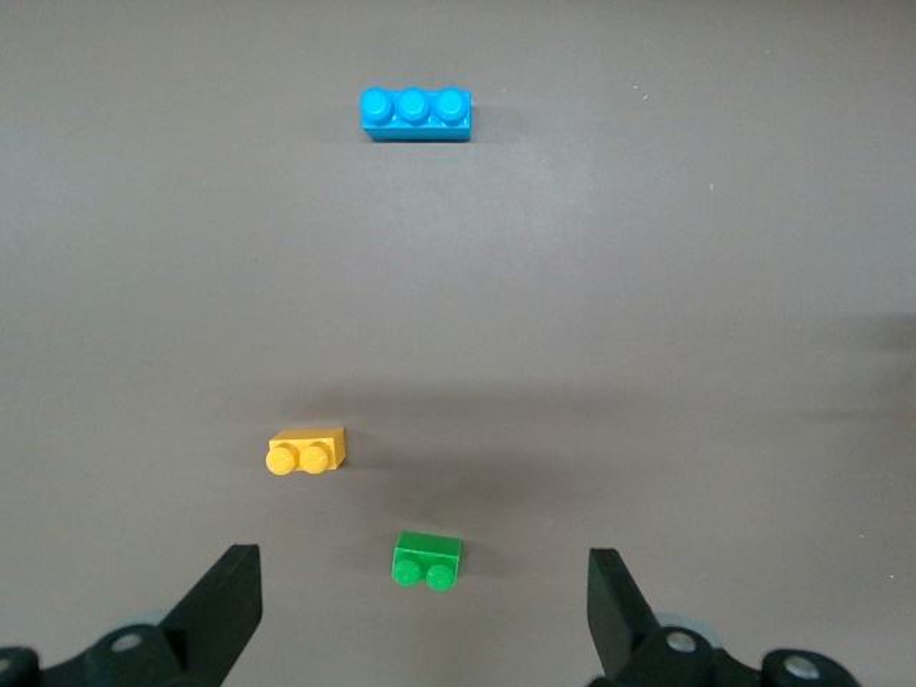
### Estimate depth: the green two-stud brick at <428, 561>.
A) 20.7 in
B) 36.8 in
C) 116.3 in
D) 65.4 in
A) 20.7 in

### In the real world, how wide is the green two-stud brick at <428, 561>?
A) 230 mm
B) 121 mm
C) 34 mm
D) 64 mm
D) 64 mm

